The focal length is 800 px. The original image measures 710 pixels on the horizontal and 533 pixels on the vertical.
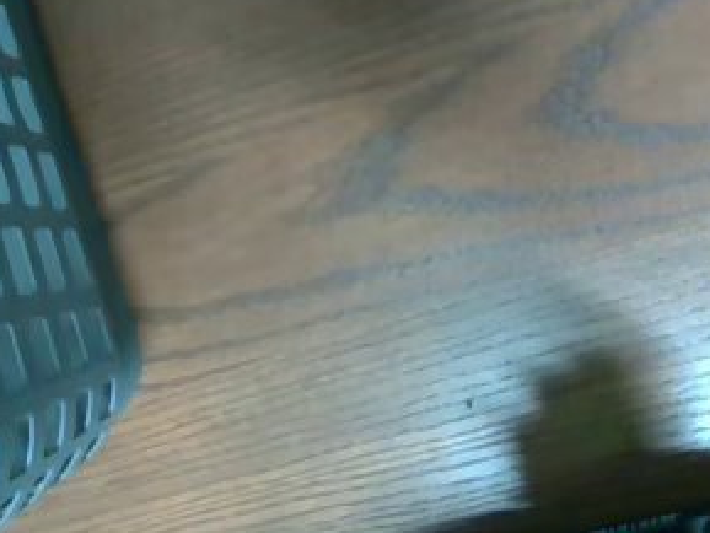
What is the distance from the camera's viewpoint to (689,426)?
1.103 ft

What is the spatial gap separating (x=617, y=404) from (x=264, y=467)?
0.536 feet

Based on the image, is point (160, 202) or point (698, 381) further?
point (160, 202)

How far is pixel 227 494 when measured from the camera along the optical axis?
0.39 metres

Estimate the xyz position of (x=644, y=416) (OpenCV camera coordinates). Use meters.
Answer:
(0.120, 0.062, 0.340)

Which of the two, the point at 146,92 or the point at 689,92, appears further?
the point at 146,92

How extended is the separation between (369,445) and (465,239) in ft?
0.34

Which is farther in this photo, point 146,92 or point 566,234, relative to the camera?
point 146,92

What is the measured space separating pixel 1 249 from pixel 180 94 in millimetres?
128

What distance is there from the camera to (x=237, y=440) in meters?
0.38

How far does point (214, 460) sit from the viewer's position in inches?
15.26

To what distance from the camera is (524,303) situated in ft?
1.14

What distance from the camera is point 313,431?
37.5cm

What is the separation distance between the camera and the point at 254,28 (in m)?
0.37

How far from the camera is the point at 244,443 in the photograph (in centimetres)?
38.4

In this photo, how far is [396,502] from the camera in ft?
1.21

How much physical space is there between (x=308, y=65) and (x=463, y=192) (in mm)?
92

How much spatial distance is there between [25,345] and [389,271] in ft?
0.52

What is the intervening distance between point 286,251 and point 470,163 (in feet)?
0.31

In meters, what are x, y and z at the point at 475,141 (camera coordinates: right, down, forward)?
(0.052, -0.054, 0.349)

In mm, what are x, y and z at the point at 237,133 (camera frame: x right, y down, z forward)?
(-56, -63, 375)
